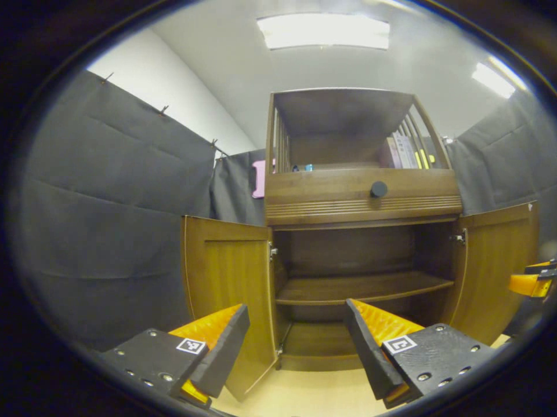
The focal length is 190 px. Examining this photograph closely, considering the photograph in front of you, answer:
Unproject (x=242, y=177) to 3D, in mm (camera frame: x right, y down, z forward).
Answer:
(-266, -257, 1316)

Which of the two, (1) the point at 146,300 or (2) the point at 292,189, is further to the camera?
(1) the point at 146,300

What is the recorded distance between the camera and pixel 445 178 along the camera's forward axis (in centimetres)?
32.6

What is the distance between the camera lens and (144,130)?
84.6cm

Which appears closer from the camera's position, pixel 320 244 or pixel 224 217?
pixel 320 244

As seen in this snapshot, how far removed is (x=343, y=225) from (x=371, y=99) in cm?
54.6

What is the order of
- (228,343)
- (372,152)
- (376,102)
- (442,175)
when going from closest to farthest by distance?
1. (228,343)
2. (442,175)
3. (376,102)
4. (372,152)

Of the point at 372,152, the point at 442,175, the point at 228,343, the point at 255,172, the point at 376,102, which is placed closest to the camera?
the point at 228,343

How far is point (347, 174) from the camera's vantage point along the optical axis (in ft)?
1.359

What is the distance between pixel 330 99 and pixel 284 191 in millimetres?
454

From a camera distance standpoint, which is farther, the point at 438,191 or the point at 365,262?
the point at 365,262

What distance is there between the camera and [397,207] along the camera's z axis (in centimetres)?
37.1

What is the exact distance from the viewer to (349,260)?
644 mm

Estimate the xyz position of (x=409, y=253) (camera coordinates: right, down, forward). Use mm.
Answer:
(509, 202, 572)

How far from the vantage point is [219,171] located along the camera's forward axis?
140.3 cm

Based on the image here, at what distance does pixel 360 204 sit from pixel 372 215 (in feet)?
0.134

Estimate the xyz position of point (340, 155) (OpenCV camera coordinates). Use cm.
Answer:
(26.9, -26.8, 75.3)

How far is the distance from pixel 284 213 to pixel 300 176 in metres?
0.107

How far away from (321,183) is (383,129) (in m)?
0.538

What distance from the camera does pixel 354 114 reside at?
0.610m

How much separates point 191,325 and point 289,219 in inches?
13.91

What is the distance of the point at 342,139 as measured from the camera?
75.7 cm

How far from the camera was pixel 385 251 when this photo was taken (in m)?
0.611
